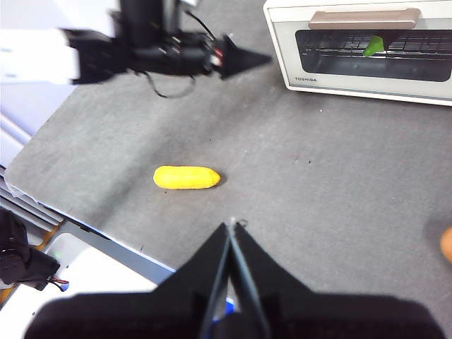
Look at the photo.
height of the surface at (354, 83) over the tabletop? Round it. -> It's 0.05 m up.
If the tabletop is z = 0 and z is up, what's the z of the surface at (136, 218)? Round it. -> Its height is 0.00 m.
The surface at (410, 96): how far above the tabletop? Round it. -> Its height is 0.03 m.
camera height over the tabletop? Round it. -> It's 0.46 m up.
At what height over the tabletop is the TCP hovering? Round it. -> I'd estimate 0.34 m.
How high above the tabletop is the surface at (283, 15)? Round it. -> Its height is 0.18 m.
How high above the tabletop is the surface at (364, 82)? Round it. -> Its height is 0.06 m.
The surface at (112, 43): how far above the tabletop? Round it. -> It's 0.28 m up.
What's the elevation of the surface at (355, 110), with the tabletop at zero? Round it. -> It's 0.00 m up.
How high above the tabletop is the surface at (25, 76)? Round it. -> Its height is 0.30 m.
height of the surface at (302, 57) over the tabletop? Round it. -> It's 0.10 m up.
